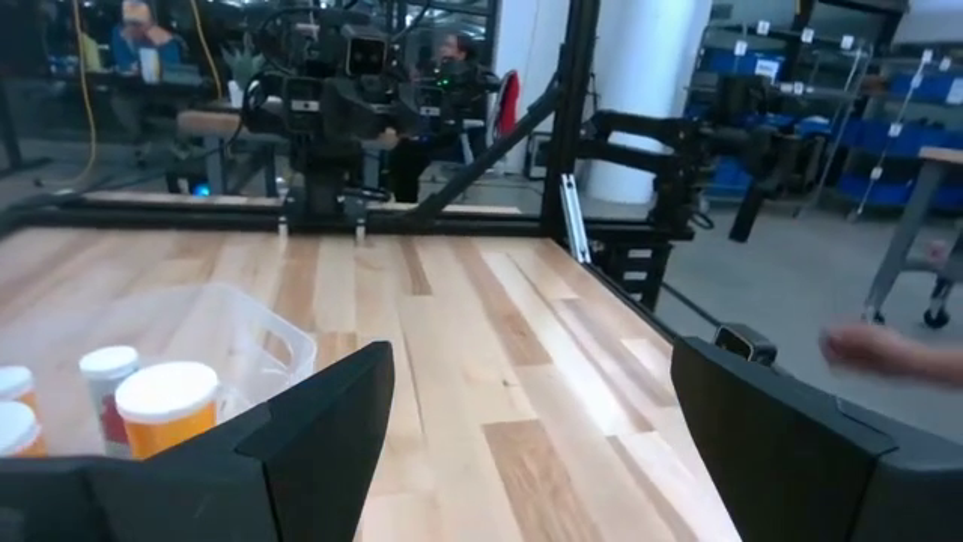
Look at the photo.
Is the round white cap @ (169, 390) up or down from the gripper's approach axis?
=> down
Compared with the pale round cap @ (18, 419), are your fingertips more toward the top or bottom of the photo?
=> Top
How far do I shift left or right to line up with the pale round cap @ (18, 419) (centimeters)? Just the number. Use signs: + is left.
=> 21.8
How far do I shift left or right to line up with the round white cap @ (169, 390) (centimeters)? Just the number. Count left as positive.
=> 17.2
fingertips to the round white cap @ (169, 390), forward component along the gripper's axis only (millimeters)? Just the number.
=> 114
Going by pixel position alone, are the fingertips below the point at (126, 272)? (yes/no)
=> Yes
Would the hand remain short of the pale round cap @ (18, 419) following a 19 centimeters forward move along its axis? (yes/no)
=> No
